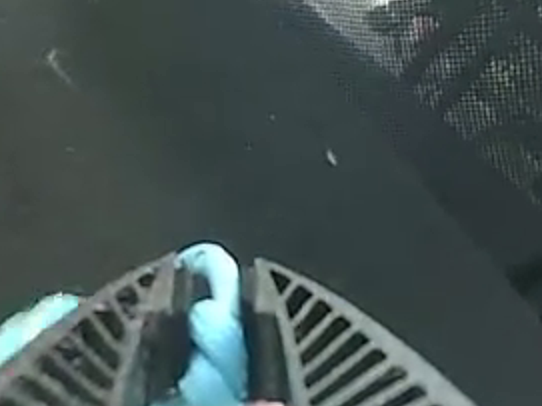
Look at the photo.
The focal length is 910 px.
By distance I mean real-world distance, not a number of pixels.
What's the distance between the spot at pixel (273, 77) and the spot at pixel (243, 113)?
4.6 centimetres
What's the distance between the spot at pixel (223, 363) and the spot at pixel (41, 257)?
32.0 centimetres
What's the distance between the spot at pixel (241, 113) and the spot at pixel (97, 45)?
9.5 centimetres
Please compare the spot at pixel (223, 363) and the spot at pixel (241, 113) and say which is nearer to the camera.
the spot at pixel (223, 363)
